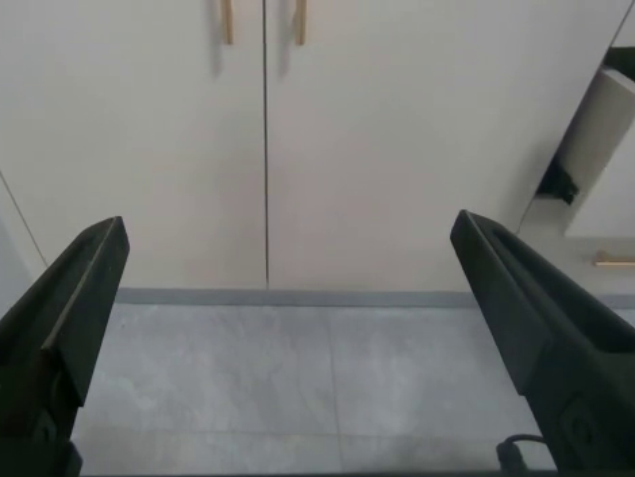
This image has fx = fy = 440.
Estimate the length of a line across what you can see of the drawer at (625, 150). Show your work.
Physical size ≈ 24.4 cm
Endpoints: (625, 49), (625, 237)
Apparent size = 237 − 49 = 188 px
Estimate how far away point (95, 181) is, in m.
0.635
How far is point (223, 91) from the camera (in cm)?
53.6
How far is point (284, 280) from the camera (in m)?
0.789
